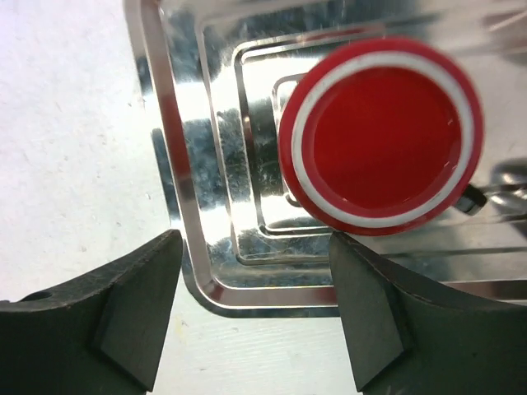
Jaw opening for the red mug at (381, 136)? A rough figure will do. about 82mm
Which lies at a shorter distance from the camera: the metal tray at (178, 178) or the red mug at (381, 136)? the red mug
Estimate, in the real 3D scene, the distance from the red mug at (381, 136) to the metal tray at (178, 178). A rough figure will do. about 150mm
